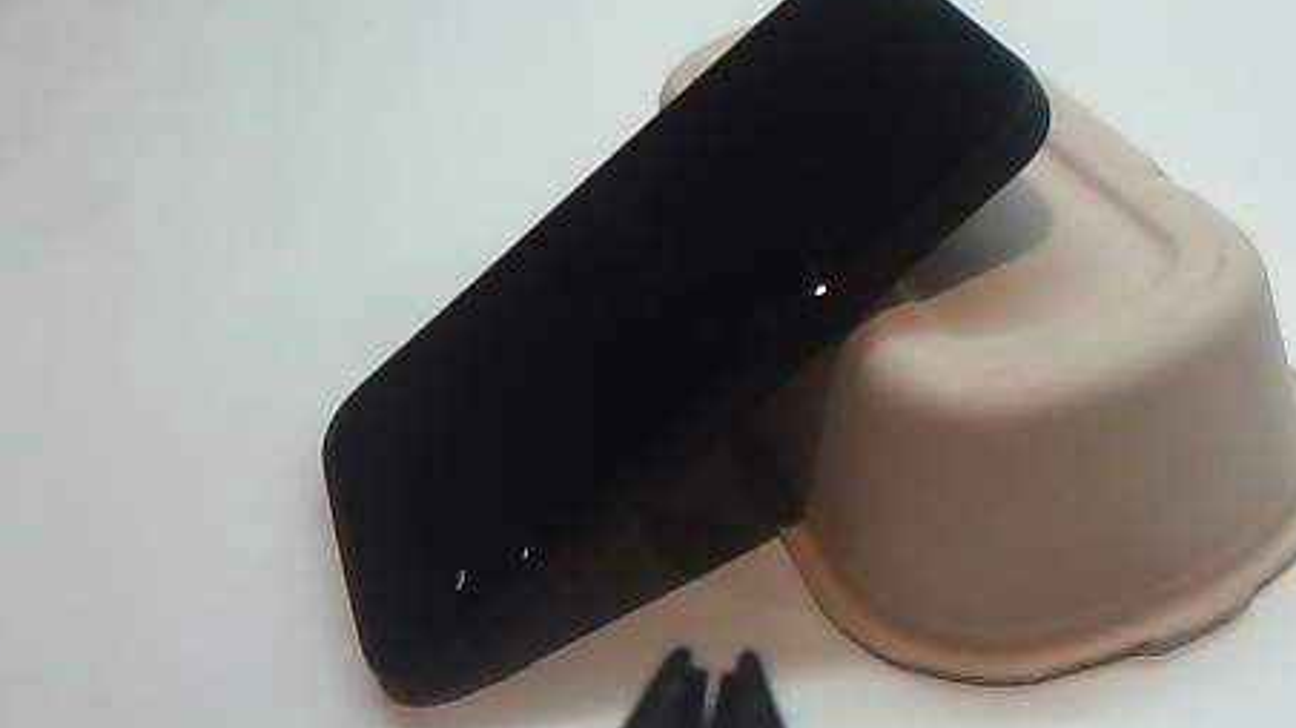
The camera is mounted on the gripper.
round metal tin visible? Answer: No.
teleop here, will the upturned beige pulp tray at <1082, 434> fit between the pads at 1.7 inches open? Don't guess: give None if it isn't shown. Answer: No.
